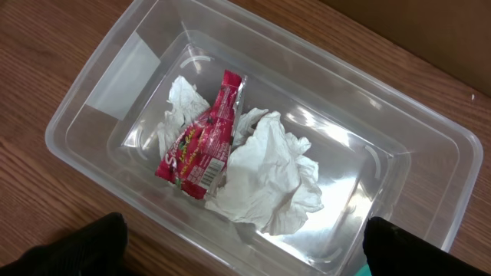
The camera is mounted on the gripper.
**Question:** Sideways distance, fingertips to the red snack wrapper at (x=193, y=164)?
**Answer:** It's 0.055m left.

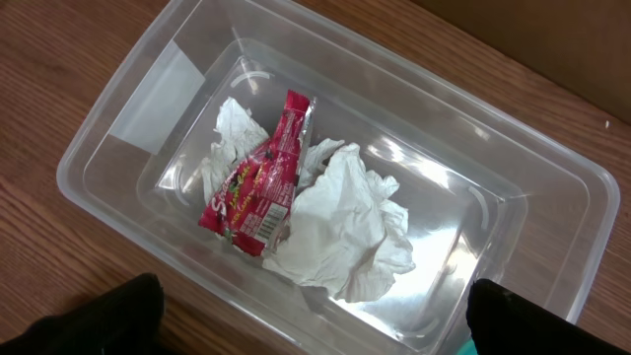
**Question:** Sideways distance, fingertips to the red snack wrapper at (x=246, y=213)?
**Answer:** It's 0.057m left.

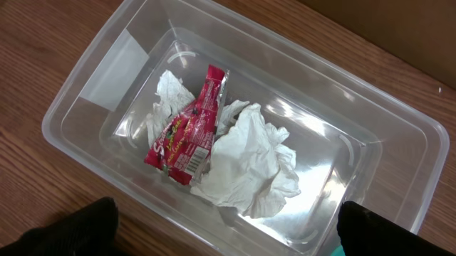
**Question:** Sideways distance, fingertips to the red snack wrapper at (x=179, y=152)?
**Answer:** It's 0.055m left.

